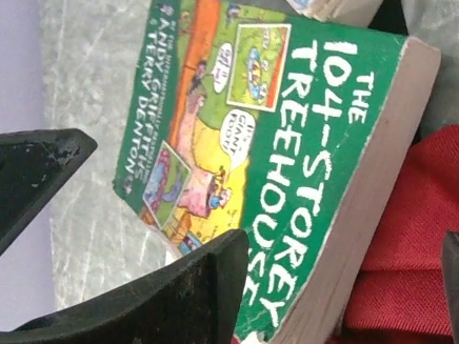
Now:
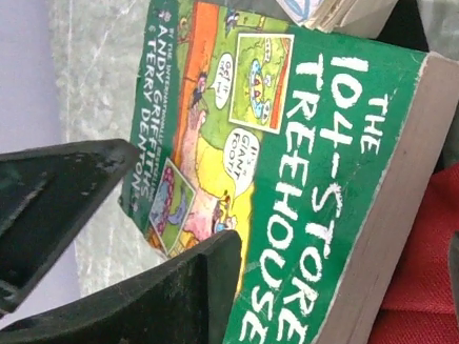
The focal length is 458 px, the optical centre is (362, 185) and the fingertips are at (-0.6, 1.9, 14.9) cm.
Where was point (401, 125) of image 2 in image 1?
[385, 97]
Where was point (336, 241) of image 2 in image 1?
[325, 200]
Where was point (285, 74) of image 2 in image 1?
[282, 59]
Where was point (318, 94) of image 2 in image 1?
[311, 75]
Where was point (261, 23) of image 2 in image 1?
[261, 15]
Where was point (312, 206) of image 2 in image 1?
[304, 172]
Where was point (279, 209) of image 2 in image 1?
[272, 178]
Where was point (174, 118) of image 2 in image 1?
[172, 104]
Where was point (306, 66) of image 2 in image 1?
[301, 51]
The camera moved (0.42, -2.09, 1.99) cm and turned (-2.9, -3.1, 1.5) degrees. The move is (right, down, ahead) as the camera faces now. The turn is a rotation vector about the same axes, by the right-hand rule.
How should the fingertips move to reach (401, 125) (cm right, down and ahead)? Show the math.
Same point in image 1: (385, 97)
Lens distortion: small
Without the rotation = (385, 97) rotated by (2.9, 3.1, -1.5) degrees = (408, 71)
Shift in y = 71 - 125 = -54 px
Pixels from centre = 71 - 185 = -114 px
Depth = (focal length * move down - pixels from centre * move ahead) / shift = (458 * (-2.09) - (-114) * 1.99) / (-54) = (-957.22 - (-226.86)) / (-54) = -730.36 / (-54) = 13.5 cm
Right of the camera = (x - centre x) * depth / focal length = (401 - 362) * 13.5 / 458 = 1.1 cm
Down from the camera = (y - centre y) * depth / focal length = (125 - 185) * 13.5 / 458 = -1.8 cm
From the fingertips = (right, down, depth) - fingertips = (1.1, -1.8, 13.5) - (-0.6, 1.9, 14.9) = (1.7, -3.7, -1.4) cm
Between the fingers? no
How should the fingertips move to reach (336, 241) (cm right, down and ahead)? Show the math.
Same point in image 1: (325, 200)
Lens distortion: small
Without the rotation = (325, 200) rotated by (2.9, 3.1, -1.5) degrees = (350, 177)
Shift in y = 177 - 241 = -64 px
Pixels from centre = 177 - 185 = -8 px
Depth = (focal length * move down - pixels from centre * move ahead) / shift = (458 * (-2.09) - (-8) * 1.99) / (-64) = (-957.22 - (-15.92)) / (-64) = -941.3 / (-64) = 14.7 cm
Right of the camera = (x - centre x) * depth / focal length = (336 - 362) * 14.7 / 458 = -0.8 cm
Down from the camera = (y - centre y) * depth / focal length = (241 - 185) * 14.7 / 458 = 1.8 cm
From the fingertips = (right, down, depth) - fingertips = (-0.8, 1.8, 14.7) - (-0.6, 1.9, 14.9) = (-0.2, -0.1, -0.2) cm
Between the fingers? yes
